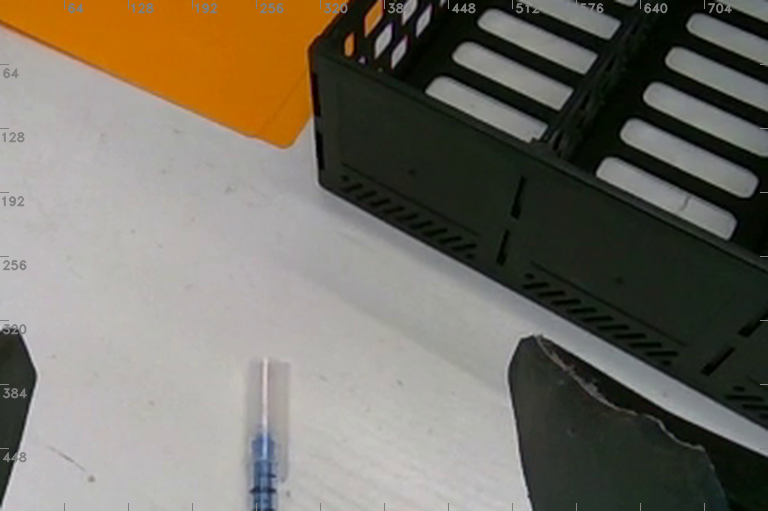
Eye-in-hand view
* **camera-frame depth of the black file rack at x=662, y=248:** 26.7 cm
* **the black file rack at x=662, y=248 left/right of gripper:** Right
